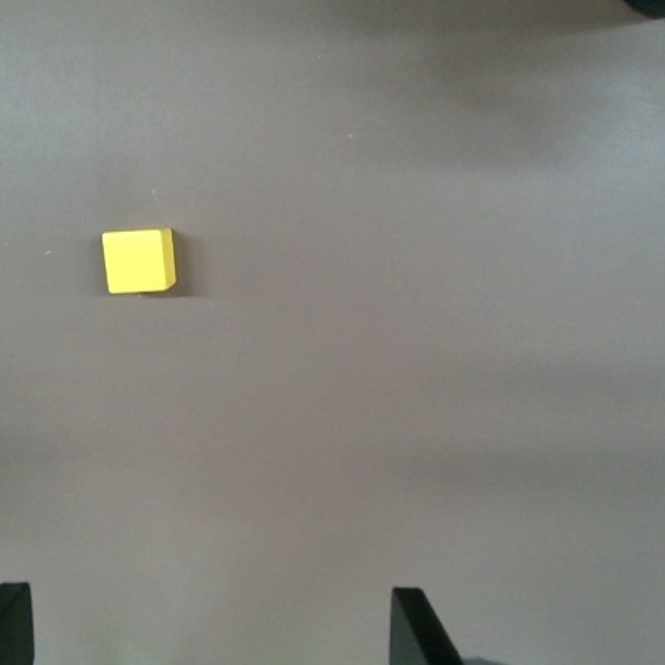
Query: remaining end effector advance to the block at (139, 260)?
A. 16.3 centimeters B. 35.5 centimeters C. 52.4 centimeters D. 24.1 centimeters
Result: B. 35.5 centimeters
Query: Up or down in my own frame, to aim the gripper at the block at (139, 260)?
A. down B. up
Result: B. up
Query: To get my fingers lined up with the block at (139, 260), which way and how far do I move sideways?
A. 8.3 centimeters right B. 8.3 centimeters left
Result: B. 8.3 centimeters left
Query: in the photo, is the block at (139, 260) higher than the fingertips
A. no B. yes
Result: B. yes
